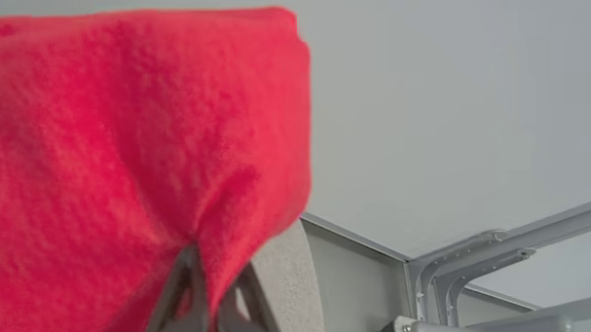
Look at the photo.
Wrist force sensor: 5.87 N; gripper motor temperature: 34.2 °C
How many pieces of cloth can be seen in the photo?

There is one piece of cloth.

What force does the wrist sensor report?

5.87 N

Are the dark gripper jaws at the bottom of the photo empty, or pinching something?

They are pinching some soft red fabric.

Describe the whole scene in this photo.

A piece of soft red fabric fills much of the left side, pinched by dark gripper jaws at the bottom. Behind it are a pale surface with a curved edge and a plain grey background. Silvery metal framing with curved pieces is at the lower right.

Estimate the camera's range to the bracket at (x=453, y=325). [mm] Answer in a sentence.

The camera is 840 mm from the bracket at (x=453, y=325).

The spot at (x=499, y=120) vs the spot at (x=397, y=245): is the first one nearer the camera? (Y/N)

Y.

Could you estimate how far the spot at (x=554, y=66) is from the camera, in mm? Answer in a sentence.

I'd estimate 567 mm.

